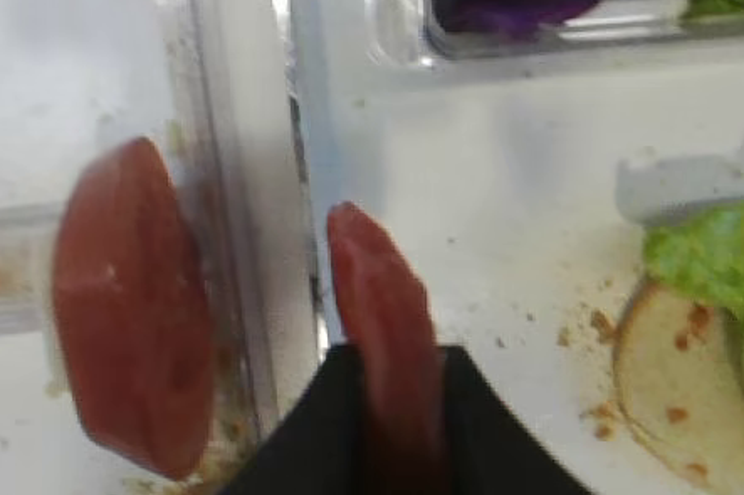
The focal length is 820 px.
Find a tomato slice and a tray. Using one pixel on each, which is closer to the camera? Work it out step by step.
Tomato slice: pixel (128, 286), depth ≈ 16.9 cm
Tray: pixel (27, 31), depth ≈ 22.9 cm
Comparison: 16.9 < 22.9
Closer: tomato slice
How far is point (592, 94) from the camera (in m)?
0.239
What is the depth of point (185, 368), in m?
0.199
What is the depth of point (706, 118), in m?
0.242
